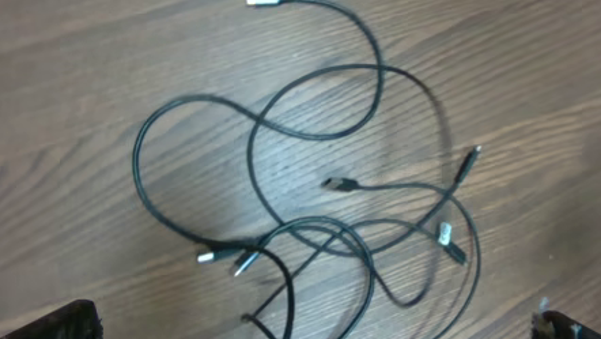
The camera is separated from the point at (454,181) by 430 millimetres.
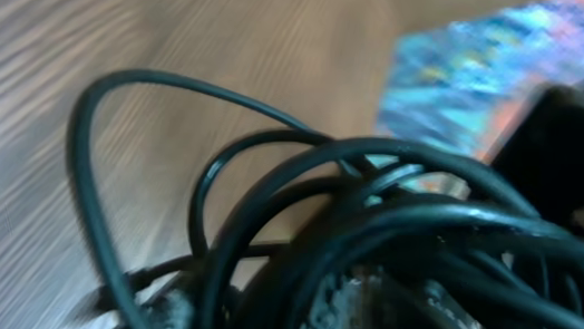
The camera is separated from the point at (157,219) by 279 millimetres.
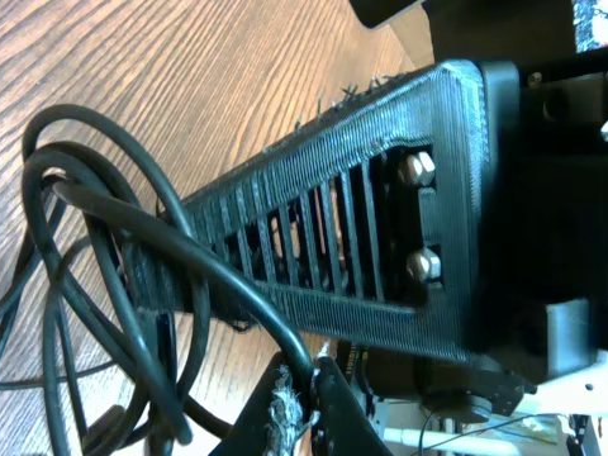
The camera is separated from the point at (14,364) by 219 millimetres.
